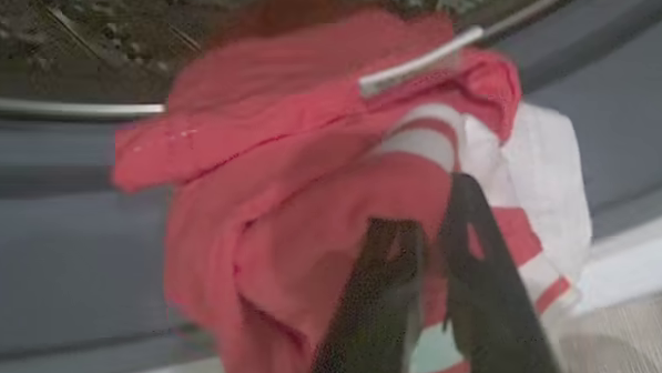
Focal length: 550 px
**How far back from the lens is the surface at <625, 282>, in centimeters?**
~23.4 cm.

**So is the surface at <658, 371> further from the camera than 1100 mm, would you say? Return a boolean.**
False

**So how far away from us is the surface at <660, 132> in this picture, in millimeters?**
~146 mm.

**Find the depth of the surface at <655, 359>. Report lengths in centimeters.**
~47.6 cm.

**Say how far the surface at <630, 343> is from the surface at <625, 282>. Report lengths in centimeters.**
~30.7 cm.

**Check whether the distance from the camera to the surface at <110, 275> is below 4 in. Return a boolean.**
False

